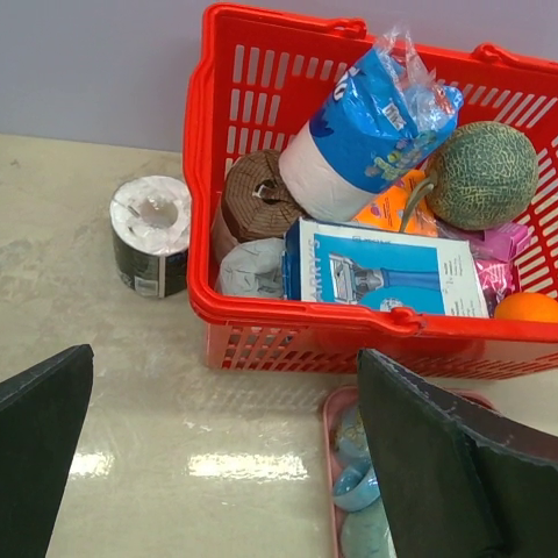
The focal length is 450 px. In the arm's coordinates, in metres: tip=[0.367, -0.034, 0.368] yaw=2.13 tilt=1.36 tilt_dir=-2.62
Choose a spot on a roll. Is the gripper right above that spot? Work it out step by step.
Roll: pixel (151, 206)
Spot straight below the gripper: (179, 477)
Offset right in the picture ≈ -0.048 m
Offset up in the picture ≈ 0.246 m
Picture right, in the arm's axes = (cos(yaw), sin(yaw)) = (cos(2.13), sin(2.13)) = (-0.531, 0.848)
Picture up, in the arm's axes = (-sin(yaw), cos(yaw)) = (-0.848, -0.531)
Move = offset right × picture right + offset up × picture up = -0.048 × (-0.531, 0.848) + 0.246 × (-0.848, -0.531) = (-0.183, -0.171) m
Goal = tip + move = (0.367, -0.034) + (-0.183, -0.171) = (0.184, -0.205) m
Length of the move = √((-0.183)² + (-0.171)²) = 0.250 m
Lined up (within 0.02 m)? 0.250 ≥ 0.02, so no
